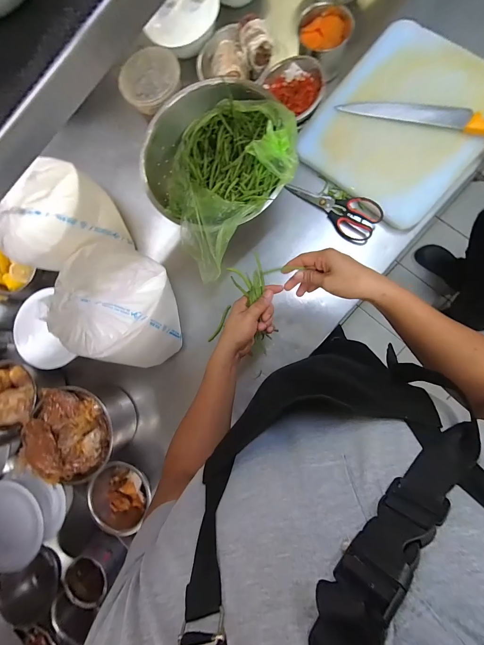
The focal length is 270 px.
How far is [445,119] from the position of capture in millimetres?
592

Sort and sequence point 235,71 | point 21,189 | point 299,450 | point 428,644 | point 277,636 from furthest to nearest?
point 235,71
point 21,189
point 299,450
point 277,636
point 428,644

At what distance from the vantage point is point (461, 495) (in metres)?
0.17

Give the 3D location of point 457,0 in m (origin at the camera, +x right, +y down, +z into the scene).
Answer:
(0.580, -0.867, 0.736)

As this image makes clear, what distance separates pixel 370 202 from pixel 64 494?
3.284ft

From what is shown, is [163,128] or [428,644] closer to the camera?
[428,644]

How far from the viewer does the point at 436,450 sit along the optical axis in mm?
199

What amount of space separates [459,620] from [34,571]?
3.138 feet

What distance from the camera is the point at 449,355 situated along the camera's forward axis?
1.193 feet

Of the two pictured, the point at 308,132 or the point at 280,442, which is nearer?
the point at 280,442

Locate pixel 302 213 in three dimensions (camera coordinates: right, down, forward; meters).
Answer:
(0.147, -0.263, 0.661)

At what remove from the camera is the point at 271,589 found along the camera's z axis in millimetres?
160

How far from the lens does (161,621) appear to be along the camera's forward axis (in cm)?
18.3

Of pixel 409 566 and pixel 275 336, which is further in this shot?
pixel 275 336

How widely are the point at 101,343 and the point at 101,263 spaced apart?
0.502ft

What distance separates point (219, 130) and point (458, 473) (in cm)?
63.9

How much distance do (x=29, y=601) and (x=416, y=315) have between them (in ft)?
3.46

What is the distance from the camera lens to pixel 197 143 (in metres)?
0.55

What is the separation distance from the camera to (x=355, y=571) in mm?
144

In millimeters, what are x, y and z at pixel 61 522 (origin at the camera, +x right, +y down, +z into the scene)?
(-434, 479, 655)

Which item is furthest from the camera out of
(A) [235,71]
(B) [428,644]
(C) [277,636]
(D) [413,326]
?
(A) [235,71]

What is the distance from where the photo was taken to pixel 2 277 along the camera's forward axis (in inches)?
27.33

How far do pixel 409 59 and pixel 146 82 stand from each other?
60.8cm
